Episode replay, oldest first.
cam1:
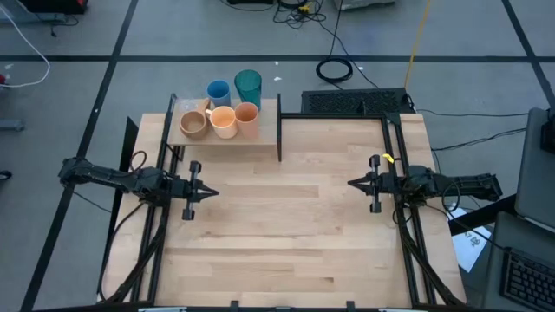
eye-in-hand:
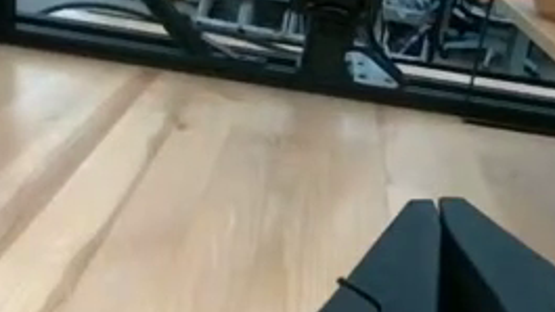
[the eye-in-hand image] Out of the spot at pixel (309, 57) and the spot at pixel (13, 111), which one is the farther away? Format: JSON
{"value": "spot at pixel (309, 57)"}
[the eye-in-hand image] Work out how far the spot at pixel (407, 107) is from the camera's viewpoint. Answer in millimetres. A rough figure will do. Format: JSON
{"value_mm": 754}
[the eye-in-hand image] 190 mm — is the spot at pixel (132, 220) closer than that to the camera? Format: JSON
{"value": false}
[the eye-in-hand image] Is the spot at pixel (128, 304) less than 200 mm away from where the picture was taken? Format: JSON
{"value": false}
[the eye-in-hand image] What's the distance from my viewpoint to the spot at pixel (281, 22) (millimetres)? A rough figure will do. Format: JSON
{"value_mm": 2360}
